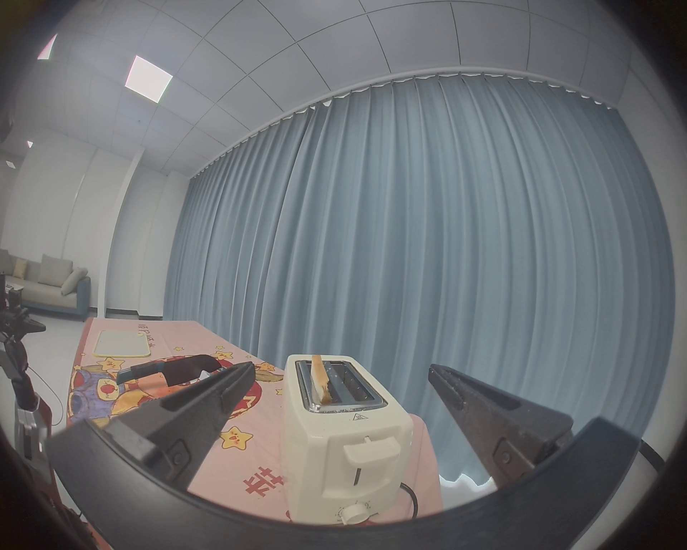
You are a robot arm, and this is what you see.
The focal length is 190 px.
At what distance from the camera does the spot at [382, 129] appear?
1140 millimetres.
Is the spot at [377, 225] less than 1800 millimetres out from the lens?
Yes.
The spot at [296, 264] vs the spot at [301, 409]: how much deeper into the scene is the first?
1055 millimetres.
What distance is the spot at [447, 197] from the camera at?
870 millimetres.
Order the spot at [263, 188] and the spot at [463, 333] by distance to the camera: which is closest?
The spot at [463, 333].
